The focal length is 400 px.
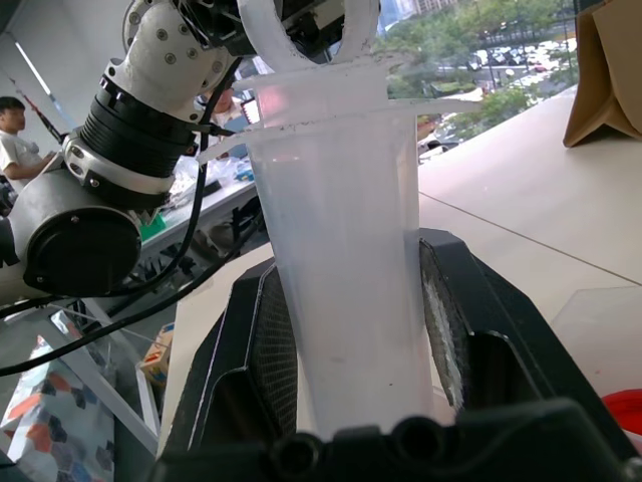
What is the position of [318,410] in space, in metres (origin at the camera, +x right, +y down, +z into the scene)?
(0.001, 0.042, 0.098)

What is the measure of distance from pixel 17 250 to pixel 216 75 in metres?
0.152

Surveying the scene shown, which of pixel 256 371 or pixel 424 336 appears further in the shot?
pixel 424 336

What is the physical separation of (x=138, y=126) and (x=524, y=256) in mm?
345

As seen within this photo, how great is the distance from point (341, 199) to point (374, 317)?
0.028m

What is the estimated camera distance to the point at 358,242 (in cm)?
8.1

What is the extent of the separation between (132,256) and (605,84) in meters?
0.518

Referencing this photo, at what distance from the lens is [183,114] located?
233mm

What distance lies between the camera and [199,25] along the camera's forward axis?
195 millimetres

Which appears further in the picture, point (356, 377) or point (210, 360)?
point (356, 377)

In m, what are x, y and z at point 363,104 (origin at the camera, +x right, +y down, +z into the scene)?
(0.009, -0.026, 0.075)

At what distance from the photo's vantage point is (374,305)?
86 mm

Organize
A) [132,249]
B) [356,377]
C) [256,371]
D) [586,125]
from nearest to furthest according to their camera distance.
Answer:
1. [256,371]
2. [356,377]
3. [132,249]
4. [586,125]

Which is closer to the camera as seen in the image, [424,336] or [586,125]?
[424,336]

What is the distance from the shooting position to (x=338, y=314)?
0.087 m

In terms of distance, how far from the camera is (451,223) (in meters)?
0.478

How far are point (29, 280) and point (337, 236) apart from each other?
228 millimetres

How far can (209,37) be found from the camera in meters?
0.199

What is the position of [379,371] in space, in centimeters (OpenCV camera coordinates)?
(1.5, 3.1, 9.4)

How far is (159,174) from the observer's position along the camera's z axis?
0.248 m

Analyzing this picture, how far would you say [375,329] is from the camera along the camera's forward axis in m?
0.089

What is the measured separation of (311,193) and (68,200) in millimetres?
204

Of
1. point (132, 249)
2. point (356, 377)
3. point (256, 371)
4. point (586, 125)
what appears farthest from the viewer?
point (586, 125)
